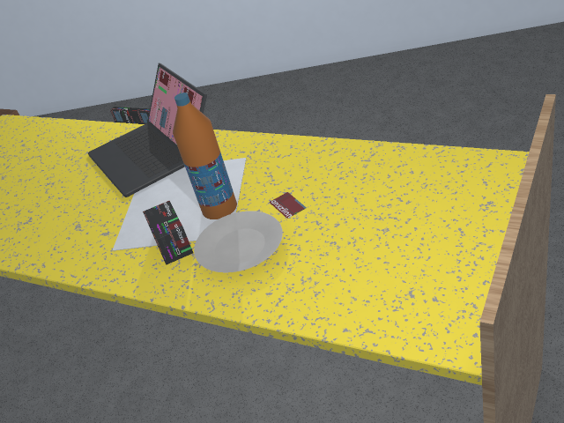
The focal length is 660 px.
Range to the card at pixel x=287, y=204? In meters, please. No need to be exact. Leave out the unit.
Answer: 1.6
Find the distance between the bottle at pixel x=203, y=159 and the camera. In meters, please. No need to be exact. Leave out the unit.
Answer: 1.5
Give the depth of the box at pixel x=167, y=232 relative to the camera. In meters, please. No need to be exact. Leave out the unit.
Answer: 1.4
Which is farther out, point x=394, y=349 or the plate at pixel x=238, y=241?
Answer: plate at pixel x=238, y=241
